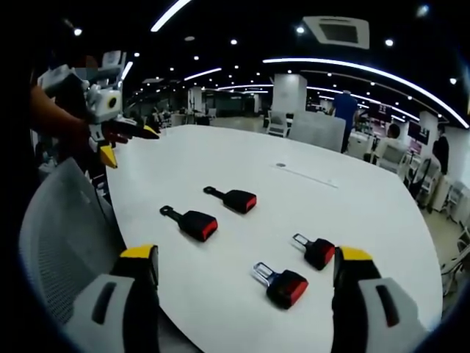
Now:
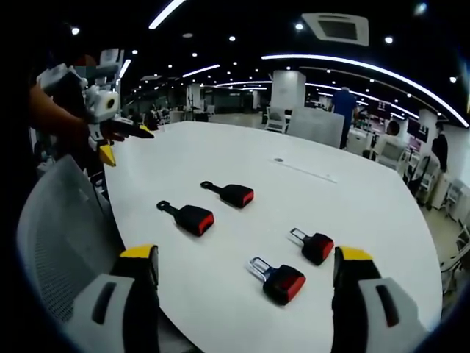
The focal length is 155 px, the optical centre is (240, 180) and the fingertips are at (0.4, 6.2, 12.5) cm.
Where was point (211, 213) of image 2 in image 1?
[215, 219]
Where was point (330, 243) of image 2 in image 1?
[332, 248]
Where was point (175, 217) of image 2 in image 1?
[178, 222]
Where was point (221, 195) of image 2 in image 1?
[224, 201]
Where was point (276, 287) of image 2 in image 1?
[280, 292]
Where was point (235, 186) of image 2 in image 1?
[238, 192]
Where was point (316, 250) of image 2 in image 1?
[319, 255]
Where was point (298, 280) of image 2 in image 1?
[301, 285]
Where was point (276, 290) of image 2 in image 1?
[279, 295]
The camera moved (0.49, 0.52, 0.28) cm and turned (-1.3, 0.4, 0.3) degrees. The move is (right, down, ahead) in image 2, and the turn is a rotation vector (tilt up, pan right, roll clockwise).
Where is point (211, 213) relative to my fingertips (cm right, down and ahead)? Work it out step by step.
In image 1: (215, 219)
Lens distortion: small
Corrected for the turn = (215, 219) rotated by (1.3, -0.4, -0.3) degrees = (214, 215)
Parallax in x = 214 - 211 = 3 px, too small to triangulate
Depth by eye: about 28.5 cm
Right of the camera = (x - centre x) * depth / focal length = (211 - 240) * 28.5 / 155 = -5.3 cm
Down from the camera = (y - centre y) * depth / focal length = (213 - 180) * 28.5 / 155 = 6.1 cm
From the fingertips = (right, down, depth) - fingertips = (-5.3, 6.1, 28.5) - (0.4, 6.2, 12.5) = (-5.7, -0.1, 16.0) cm
If I closed now, would that point be between the fingertips? no
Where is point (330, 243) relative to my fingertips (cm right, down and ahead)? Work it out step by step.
In image 1: (332, 248)
Lens distortion: too large to triangulate
Depth by eye: about 21.5 cm
Right of the camera: about 15.3 cm
Down from the camera: about 10.7 cm
From the fingertips = (right, down, depth) - fingertips = (15.3, 10.7, 21.5) - (0.4, 6.2, 12.5) = (14.9, 4.5, 9.0) cm
If I closed now, would that point be between the fingertips? no
